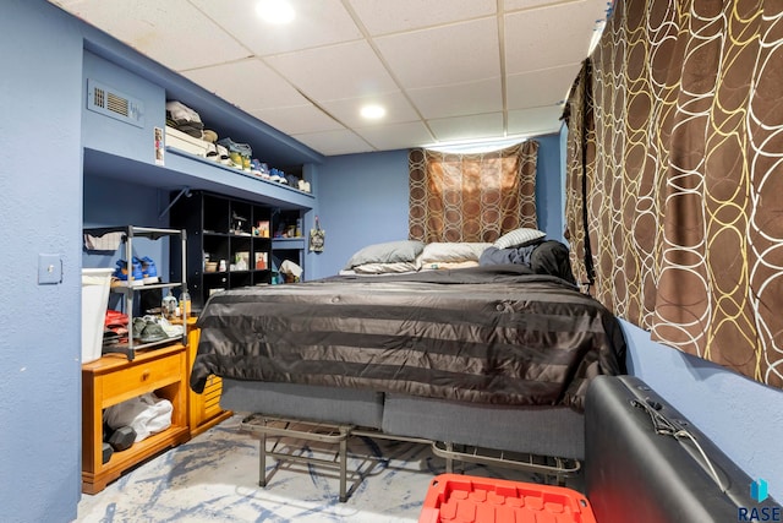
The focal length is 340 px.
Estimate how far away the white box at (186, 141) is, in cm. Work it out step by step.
Edge pixels: (164, 130), (213, 149)
Physical span ≈ 34.4 cm
Span in the image = √((213 - 164)² + (149 - 130)²) = 53 px
Depth = focal length · physical span / span in the image = 340 · 34.4 / 53 = 220.7 cm
